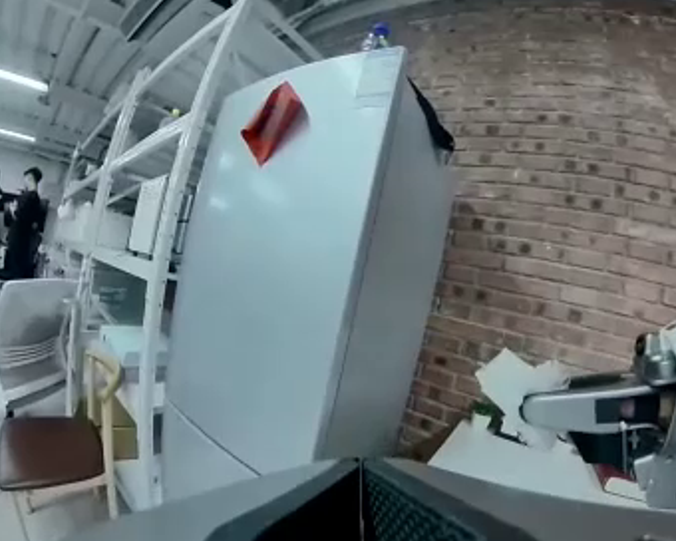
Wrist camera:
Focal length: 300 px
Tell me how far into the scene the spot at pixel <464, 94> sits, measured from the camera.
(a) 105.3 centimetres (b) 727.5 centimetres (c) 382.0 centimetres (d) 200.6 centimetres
(a) 105.3 centimetres
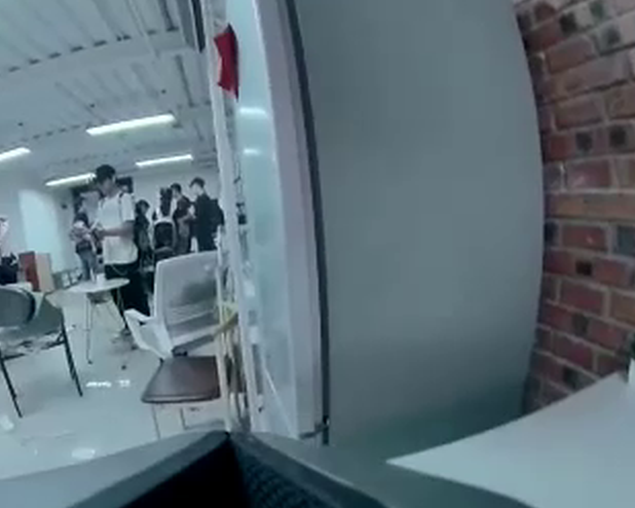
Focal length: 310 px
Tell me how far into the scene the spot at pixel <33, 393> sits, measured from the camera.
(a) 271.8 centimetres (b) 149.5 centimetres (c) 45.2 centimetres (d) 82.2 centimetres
(b) 149.5 centimetres
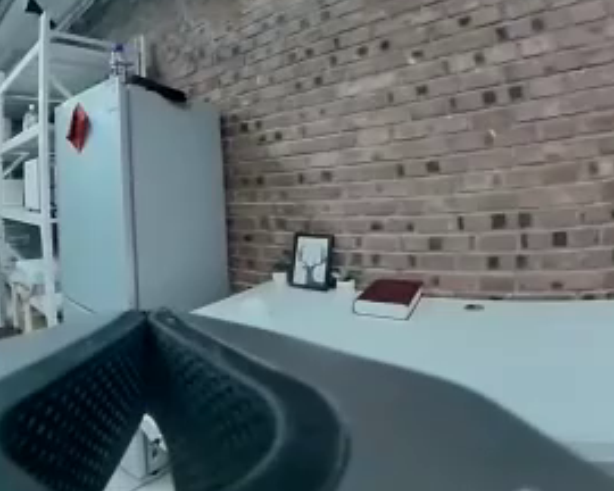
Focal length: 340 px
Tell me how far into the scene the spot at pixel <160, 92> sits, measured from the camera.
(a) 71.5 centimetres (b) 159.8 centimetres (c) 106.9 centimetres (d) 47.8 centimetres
(c) 106.9 centimetres
